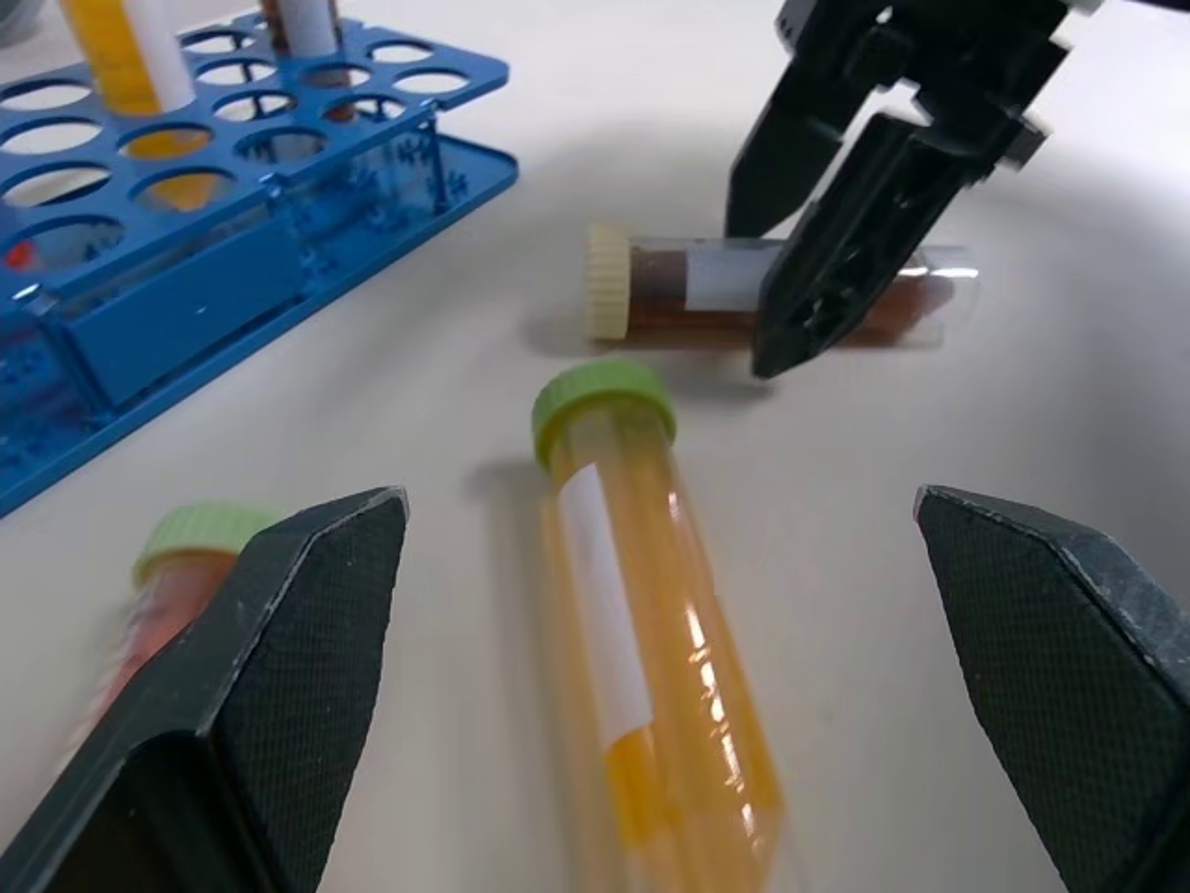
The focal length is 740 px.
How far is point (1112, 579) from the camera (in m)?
0.068
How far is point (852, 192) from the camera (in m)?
0.163
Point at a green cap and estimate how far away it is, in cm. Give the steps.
Pixel: (205, 525)
Endpoints: (142, 552), (265, 511)
Apparent span = sqrt((265 - 142)^2 + (552 - 511)^2) = 130 px
Actual span: about 2.3 cm
Depth = focal length * actual span / apparent span = 740 * 2.3 / 130 = 13.1 cm
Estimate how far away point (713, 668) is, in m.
0.125
